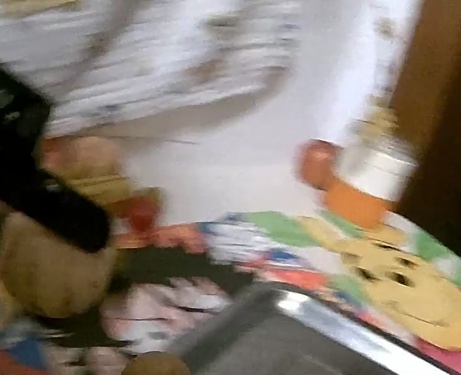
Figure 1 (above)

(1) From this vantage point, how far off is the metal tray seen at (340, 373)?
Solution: 11.0 inches
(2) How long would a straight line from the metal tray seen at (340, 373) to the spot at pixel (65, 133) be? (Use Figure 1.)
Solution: 12.0 inches
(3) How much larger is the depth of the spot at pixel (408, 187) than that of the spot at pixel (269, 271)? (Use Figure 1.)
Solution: 8.3 inches
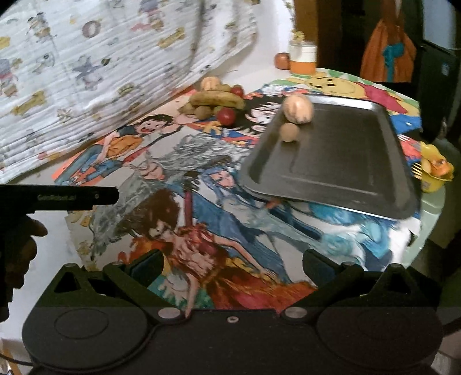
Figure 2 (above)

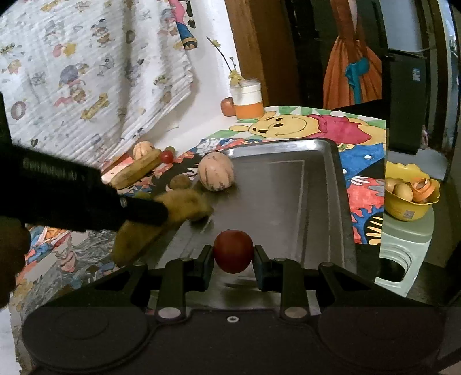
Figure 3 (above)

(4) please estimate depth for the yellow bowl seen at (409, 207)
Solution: 16.5 inches
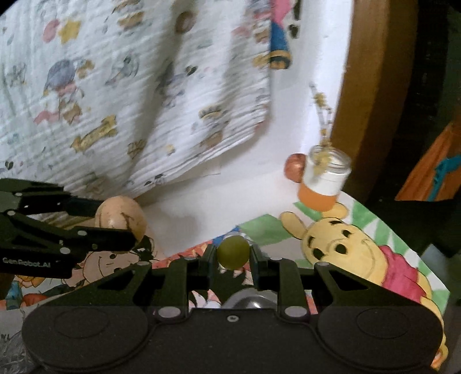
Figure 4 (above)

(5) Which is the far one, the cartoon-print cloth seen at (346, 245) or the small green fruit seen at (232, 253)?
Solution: The cartoon-print cloth
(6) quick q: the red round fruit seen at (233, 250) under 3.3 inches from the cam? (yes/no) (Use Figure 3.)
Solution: No
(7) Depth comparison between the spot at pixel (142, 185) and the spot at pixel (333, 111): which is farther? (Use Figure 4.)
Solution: The spot at pixel (333, 111)
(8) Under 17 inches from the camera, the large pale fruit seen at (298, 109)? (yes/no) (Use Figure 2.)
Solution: Yes
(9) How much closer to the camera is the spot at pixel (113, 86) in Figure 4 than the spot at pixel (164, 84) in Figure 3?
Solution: 9.4 inches
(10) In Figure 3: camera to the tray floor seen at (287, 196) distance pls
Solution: 9.8 inches
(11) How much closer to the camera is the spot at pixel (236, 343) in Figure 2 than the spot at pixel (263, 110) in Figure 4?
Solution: 12.2 inches
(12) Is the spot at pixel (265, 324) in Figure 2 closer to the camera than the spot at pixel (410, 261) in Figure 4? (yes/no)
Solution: Yes
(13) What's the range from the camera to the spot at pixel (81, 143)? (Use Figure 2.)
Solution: 13.2 inches
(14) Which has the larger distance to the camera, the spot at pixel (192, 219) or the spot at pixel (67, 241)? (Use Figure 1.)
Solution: The spot at pixel (192, 219)
